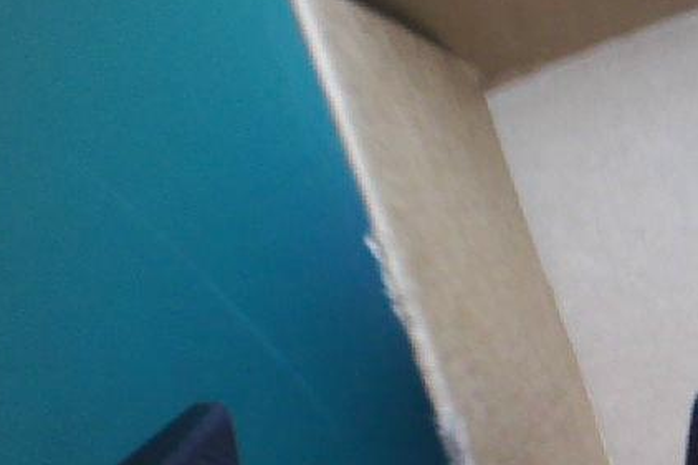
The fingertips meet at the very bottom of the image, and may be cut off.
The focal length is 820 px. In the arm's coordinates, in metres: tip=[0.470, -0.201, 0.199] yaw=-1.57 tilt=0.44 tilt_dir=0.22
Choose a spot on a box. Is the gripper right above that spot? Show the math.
Box: at (665, 129)
Spot straight below the gripper: (470, 447)
Gap right in the picture ~ 0.048 m
Gap up in the picture ~ 0.068 m
Picture right, in the arm's axes = (cos(yaw), sin(yaw)) = (cos(-1.57), sin(-1.57)) = (0.001, -1.000)
Picture up, in the arm's axes = (-sin(yaw), cos(yaw)) = (1.000, 0.001)
Move = gap right * picture right + gap up * picture up = 0.048 * (0.001, -1.000) + 0.068 * (1.000, 0.001) = (0.068, -0.048) m
Goal = tip + move = (0.470, -0.201) + (0.068, -0.048) = (0.538, -0.249) m
Distance to move = sqrt(0.068**2 + (-0.048)**2) = 0.083 m
Lined up (within 0.02 m)? 0.083 >= 0.02, so no
